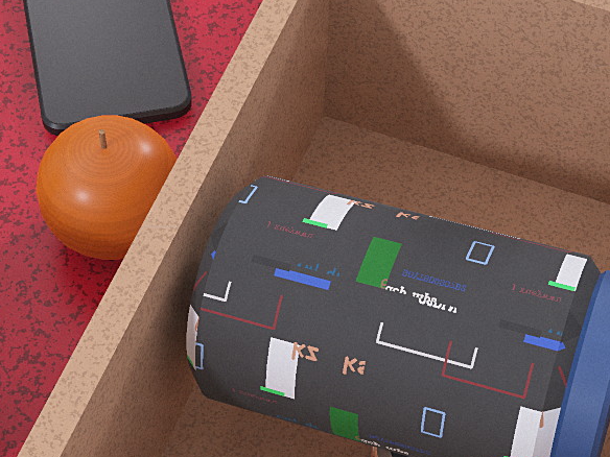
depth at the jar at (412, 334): 477 mm.
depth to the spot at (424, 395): 478 mm.
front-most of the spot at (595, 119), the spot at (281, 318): The spot at (281, 318).
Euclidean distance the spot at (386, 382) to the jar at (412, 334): 19 mm.
